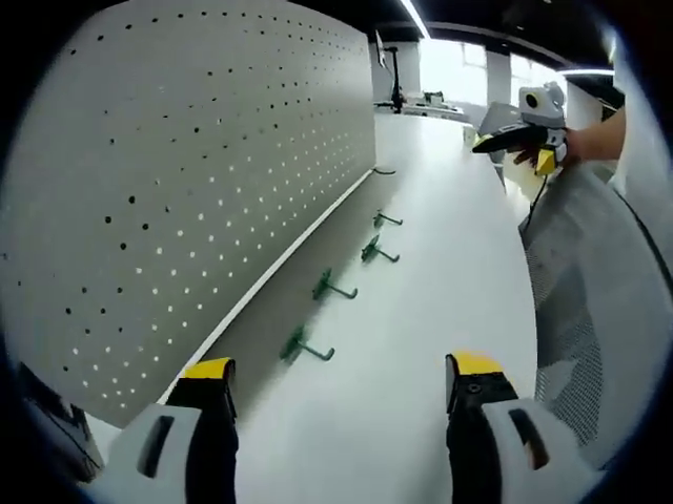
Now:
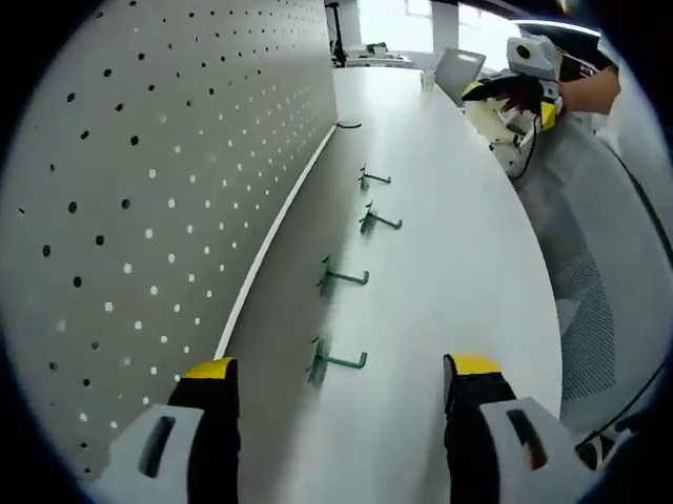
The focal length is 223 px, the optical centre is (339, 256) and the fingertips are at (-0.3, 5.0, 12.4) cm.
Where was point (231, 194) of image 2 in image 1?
[250, 220]
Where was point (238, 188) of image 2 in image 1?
[256, 216]
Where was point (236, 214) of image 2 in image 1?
[251, 236]
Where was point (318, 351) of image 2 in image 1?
[297, 337]
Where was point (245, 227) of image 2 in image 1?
[258, 248]
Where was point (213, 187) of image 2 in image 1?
[235, 211]
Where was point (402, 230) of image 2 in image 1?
[399, 264]
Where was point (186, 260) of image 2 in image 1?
[203, 260]
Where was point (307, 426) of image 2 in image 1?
[267, 393]
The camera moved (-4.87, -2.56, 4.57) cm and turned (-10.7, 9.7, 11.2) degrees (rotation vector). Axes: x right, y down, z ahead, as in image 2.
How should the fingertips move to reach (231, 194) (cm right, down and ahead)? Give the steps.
Match in image 1: (250, 220)
Lens distortion: too large to triangulate
Depth by eye ~ 17.6 cm
Right of the camera ~ -9.5 cm
Down from the camera ~ -5.5 cm
From the fingertips = (right, down, depth) - fingertips = (-9.5, -5.5, 17.6) - (-0.3, 5.0, 12.4) = (-9.2, -10.5, 5.2) cm
Between the fingers? no
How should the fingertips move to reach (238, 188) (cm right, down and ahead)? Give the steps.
Match in image 1: (256, 216)
Lens distortion: too large to triangulate
Depth by eye ~ 18.3 cm
Right of the camera ~ -9.3 cm
Down from the camera ~ -6.3 cm
From the fingertips = (right, down, depth) - fingertips = (-9.3, -6.3, 18.3) - (-0.3, 5.0, 12.4) = (-9.0, -11.3, 5.9) cm
Between the fingers? no
